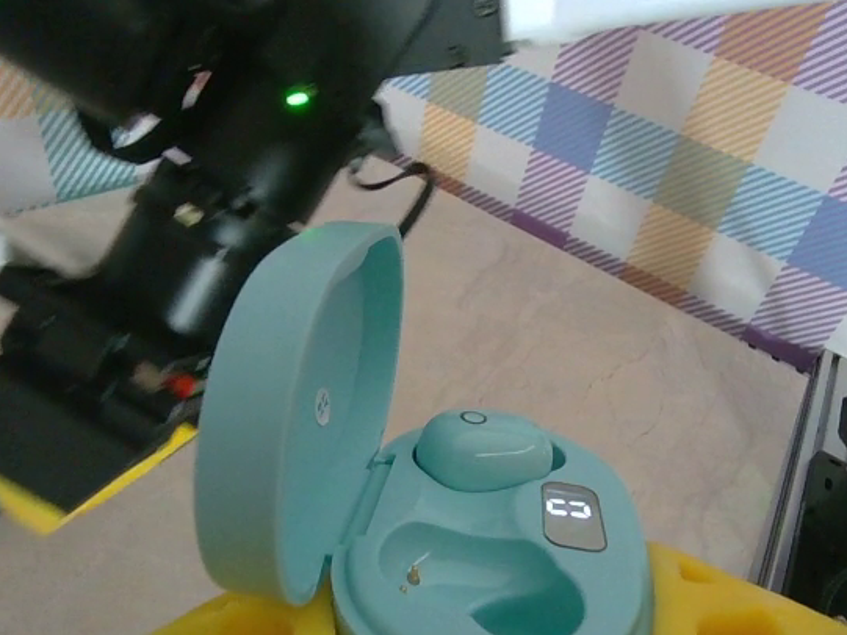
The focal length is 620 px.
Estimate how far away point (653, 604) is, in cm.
7.1
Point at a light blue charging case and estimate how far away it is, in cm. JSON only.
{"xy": [493, 599], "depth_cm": 7.3}
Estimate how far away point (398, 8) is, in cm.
17.8
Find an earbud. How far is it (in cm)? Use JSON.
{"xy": [476, 451], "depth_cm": 8.9}
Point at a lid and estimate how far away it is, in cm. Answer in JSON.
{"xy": [306, 357], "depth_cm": 5.6}
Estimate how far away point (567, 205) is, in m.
0.832
